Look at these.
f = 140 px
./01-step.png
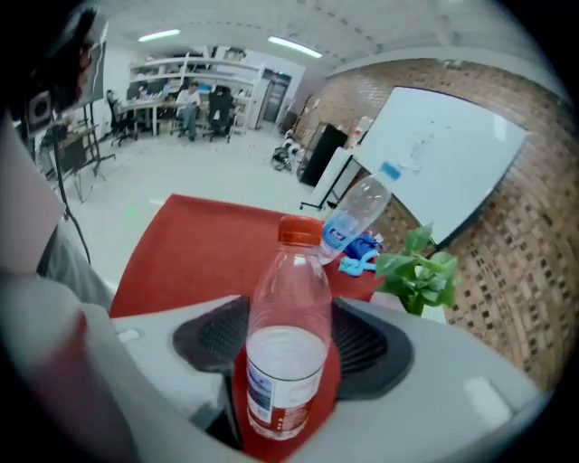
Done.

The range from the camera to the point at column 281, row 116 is 5.05 m.
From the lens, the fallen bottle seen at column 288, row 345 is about 0.07 m away.
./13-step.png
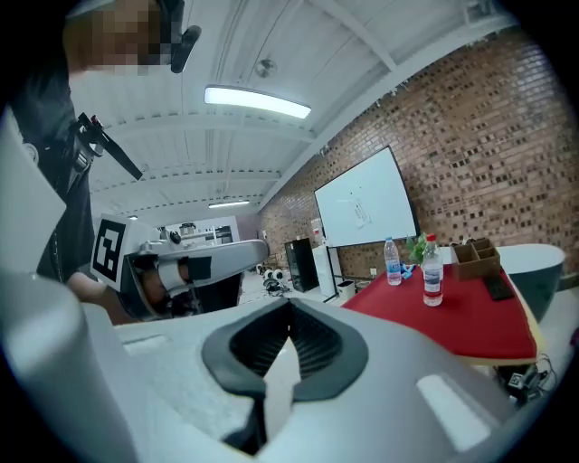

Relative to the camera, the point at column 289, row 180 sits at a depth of 3.30 m.
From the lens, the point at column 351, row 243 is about 1.67 m away.
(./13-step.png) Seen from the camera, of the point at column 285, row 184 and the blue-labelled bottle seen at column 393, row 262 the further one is the point at column 285, row 184.
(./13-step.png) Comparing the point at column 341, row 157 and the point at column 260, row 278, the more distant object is the point at column 260, row 278.
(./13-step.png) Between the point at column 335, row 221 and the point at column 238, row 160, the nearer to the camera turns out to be the point at column 335, row 221.
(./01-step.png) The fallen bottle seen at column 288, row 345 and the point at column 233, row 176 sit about 2.21 m from each other.
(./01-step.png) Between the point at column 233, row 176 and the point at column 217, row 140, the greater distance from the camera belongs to the point at column 217, row 140.
